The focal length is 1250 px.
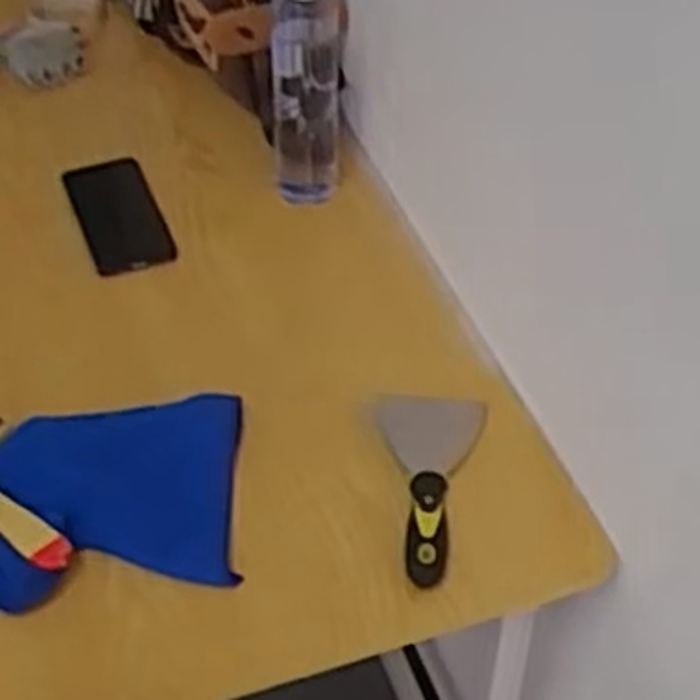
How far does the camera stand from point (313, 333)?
113.6 cm

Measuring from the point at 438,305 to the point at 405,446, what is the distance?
192 mm

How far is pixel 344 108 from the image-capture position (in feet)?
4.370

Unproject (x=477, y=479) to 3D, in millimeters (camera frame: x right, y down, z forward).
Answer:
(104, 106, 1016)

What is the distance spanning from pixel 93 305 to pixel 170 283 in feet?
0.247

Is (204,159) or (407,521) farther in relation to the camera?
(204,159)

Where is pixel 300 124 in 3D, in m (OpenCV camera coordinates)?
(-0.048, -0.215, 1.218)

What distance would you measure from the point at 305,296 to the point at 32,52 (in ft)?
1.532

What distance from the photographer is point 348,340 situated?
112.4 cm

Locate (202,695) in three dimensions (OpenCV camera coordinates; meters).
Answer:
(-0.107, 0.250, 0.889)

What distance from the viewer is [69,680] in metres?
0.893

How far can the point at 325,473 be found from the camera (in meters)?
0.997

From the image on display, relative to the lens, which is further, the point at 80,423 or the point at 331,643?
the point at 80,423

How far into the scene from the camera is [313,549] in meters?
0.942

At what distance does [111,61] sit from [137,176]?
266 mm

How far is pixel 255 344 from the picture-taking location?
1.122 metres

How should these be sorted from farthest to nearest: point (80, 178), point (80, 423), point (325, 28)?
point (80, 178), point (325, 28), point (80, 423)

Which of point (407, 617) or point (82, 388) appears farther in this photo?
point (82, 388)

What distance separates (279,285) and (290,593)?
37.2cm

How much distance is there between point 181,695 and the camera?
889 mm

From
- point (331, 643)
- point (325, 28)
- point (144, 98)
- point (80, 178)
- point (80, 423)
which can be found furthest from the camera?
point (144, 98)

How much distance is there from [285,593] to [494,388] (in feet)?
0.891

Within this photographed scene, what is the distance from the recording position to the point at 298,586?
3.035 ft
